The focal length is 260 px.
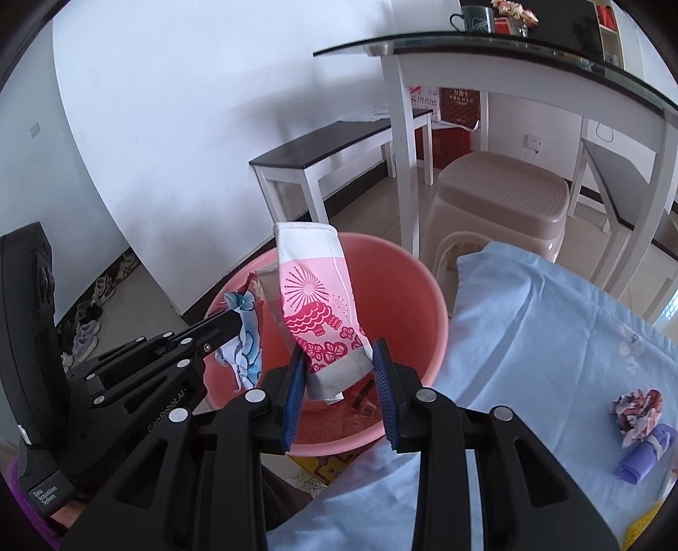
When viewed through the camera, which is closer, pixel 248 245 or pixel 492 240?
pixel 492 240

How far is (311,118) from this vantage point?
99.4cm

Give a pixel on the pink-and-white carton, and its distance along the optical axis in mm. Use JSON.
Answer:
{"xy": [316, 314], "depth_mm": 117}

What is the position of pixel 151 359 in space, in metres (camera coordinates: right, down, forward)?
(-0.119, 0.050, 0.127)

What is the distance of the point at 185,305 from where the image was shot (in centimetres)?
87.7

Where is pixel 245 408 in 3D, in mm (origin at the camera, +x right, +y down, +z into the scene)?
(-30, 41, 72)

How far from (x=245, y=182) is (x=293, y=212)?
0.29 meters

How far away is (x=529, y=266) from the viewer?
0.22 m

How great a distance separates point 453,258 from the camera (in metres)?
0.51

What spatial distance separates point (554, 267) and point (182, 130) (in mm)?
966

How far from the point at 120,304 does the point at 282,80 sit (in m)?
1.54

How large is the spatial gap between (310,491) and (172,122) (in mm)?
1075

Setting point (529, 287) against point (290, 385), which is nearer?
point (290, 385)

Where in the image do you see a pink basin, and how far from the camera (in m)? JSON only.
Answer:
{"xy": [407, 276], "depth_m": 0.244}

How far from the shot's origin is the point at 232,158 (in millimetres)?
813

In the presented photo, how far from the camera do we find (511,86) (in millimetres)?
291

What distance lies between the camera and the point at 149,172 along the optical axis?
604 mm

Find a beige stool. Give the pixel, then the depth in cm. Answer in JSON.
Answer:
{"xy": [500, 204], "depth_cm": 37.3}

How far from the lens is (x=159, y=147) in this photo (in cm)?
59.5
